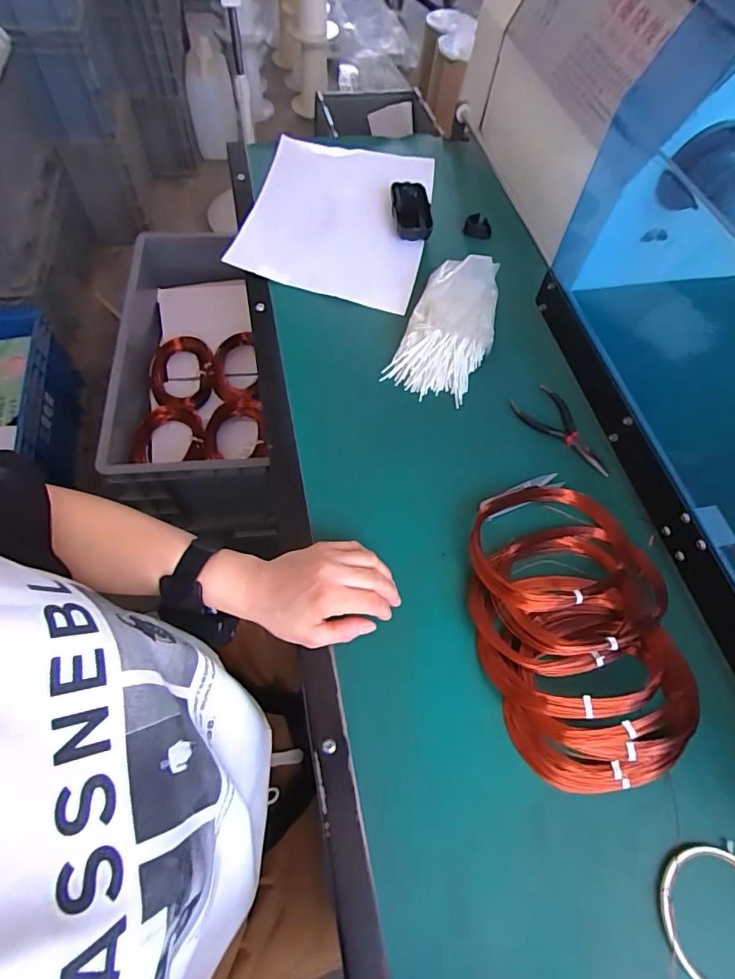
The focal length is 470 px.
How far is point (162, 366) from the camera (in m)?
0.943
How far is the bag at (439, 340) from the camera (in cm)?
58.2
